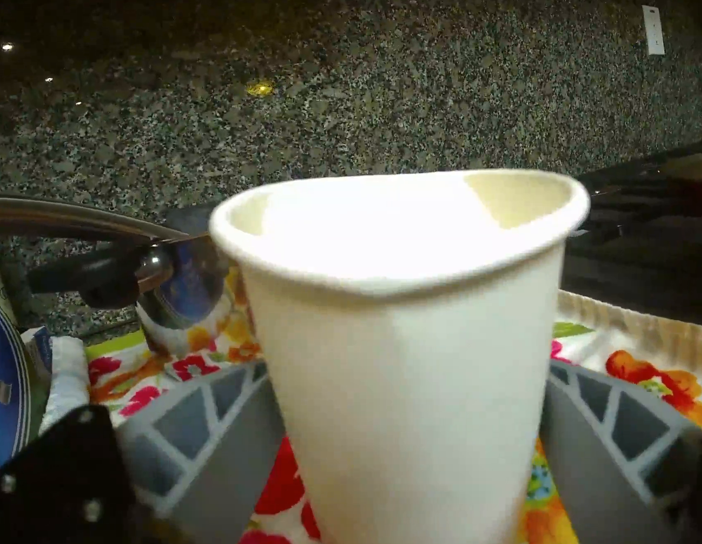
[INFO] distance camera to the floral cloth at pixel [683, 384]: 15 cm
[INFO] distance camera to the spot at pixel [667, 249]: 26 cm
[INFO] distance camera to the spot at pixel [514, 412]: 7 cm
[INFO] distance camera to the spot at pixel [319, 474]: 8 cm
[INFO] distance camera to the spot at pixel [400, 467]: 7 cm
[INFO] distance camera to the spot at pixel [593, 39]: 65 cm
[INFO] the spot at pixel [197, 36] distance to camera: 44 cm
